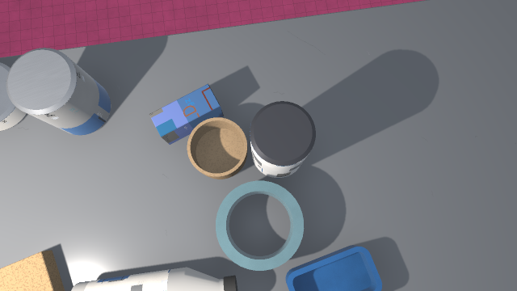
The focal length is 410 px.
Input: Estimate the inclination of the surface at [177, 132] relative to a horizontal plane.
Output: 89 deg
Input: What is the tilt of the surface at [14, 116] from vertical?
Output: 0 deg
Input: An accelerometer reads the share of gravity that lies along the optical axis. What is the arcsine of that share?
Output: 79 deg
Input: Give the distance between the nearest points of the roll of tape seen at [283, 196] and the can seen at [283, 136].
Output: 1.0 cm
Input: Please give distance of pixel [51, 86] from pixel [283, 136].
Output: 24.7 cm
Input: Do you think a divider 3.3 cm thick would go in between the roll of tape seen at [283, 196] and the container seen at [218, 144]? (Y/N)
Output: N
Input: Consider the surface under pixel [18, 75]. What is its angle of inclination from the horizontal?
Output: 0 deg
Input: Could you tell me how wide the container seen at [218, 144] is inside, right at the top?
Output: 6.4 cm
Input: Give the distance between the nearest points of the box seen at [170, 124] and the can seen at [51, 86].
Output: 6.5 cm
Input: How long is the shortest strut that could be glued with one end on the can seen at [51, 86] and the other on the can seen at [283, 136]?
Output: 19.0 cm
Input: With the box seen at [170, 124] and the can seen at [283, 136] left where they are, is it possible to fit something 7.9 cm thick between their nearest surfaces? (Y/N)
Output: N
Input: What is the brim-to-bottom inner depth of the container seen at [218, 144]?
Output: 3.7 cm
